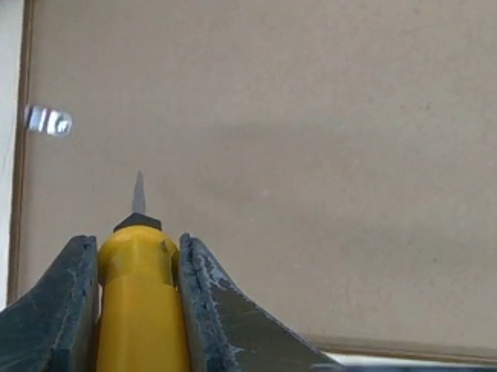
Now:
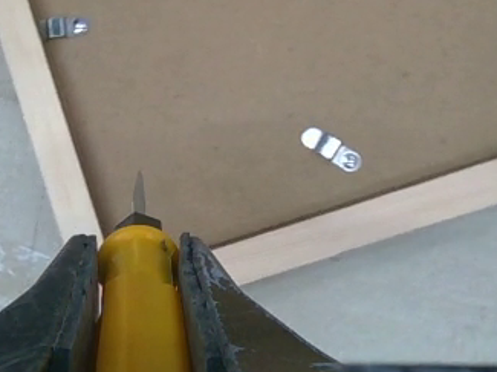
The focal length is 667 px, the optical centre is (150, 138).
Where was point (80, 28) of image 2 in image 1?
moved
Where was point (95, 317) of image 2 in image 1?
on the gripper
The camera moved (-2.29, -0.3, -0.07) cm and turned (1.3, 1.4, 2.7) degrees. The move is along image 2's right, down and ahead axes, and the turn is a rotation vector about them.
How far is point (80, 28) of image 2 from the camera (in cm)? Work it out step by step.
Match in image 1: it moved, so can't triangulate
Estimated depth: about 25.7 cm
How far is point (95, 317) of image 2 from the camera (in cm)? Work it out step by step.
Match in image 1: it moves with the camera, so can't triangulate
Estimated depth: about 10.9 cm
